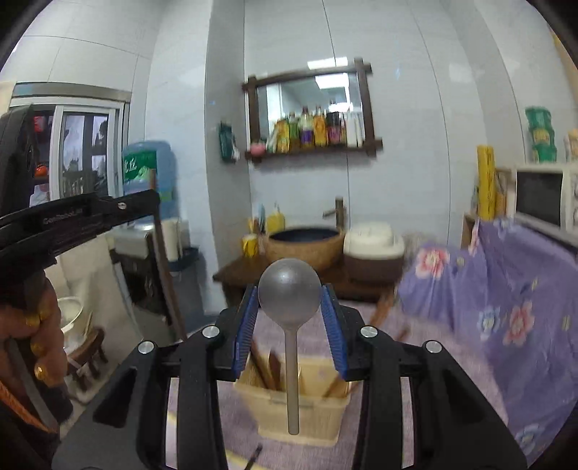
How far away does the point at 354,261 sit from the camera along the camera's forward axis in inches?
30.37

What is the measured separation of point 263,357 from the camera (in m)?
0.28

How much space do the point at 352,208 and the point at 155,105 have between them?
133.1cm

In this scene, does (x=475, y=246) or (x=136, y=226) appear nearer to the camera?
(x=475, y=246)

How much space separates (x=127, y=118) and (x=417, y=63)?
1.74 m

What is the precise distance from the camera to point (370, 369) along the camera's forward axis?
61 mm

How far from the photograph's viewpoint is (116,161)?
3.004 ft

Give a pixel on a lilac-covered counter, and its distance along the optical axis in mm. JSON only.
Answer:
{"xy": [444, 367], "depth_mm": 52}

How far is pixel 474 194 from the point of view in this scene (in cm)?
92.4

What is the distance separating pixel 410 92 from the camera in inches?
36.59

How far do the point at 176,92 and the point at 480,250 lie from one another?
5.689ft

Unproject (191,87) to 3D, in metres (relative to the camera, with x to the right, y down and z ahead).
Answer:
(-0.509, -0.754, 0.886)

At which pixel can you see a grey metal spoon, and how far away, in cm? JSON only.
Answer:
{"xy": [290, 300], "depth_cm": 12.2}

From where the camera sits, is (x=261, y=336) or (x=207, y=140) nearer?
(x=261, y=336)

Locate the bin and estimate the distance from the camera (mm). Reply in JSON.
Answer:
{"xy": [303, 407], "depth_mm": 203}

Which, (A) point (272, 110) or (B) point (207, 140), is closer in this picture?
(B) point (207, 140)

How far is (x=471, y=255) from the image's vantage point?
71.3 cm

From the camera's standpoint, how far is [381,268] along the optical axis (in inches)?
28.76

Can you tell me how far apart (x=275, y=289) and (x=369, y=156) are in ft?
3.83

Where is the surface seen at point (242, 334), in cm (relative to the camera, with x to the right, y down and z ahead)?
(-2.0, 4.2, 8.4)
